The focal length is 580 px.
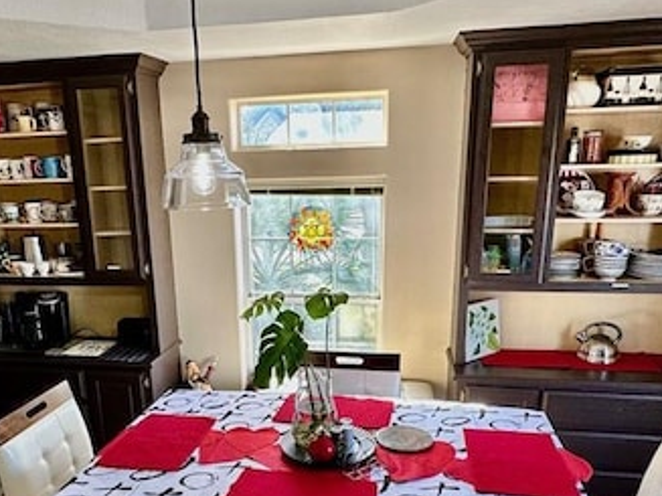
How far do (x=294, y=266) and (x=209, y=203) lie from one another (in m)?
1.70

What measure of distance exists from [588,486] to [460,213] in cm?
155

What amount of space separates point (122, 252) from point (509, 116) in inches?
85.1

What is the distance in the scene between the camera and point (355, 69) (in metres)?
3.29

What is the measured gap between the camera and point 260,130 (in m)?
3.42

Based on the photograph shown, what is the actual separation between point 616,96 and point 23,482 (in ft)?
9.81

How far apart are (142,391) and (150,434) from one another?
118cm

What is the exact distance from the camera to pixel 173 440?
1964 mm

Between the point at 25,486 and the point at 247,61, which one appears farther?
the point at 247,61

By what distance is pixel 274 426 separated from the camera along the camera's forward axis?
2103mm

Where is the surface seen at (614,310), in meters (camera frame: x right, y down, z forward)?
(1.53, 0.37, 3.28)

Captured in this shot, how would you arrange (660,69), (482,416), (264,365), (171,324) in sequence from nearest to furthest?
(264,365)
(482,416)
(660,69)
(171,324)

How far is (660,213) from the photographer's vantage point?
9.88 ft

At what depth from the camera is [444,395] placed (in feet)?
11.1

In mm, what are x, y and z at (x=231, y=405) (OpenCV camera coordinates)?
(-415, 658, 2296)

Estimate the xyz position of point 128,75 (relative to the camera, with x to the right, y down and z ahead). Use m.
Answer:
(-1.05, -0.86, 3.06)

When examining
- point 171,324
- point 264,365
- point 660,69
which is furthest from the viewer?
point 171,324

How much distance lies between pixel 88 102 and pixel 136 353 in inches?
55.3

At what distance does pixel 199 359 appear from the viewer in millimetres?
3582

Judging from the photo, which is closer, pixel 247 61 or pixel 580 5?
pixel 580 5

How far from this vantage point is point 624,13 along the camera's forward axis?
2658mm

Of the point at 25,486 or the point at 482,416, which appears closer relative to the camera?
the point at 25,486

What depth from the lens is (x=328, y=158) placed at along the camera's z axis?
3.35m
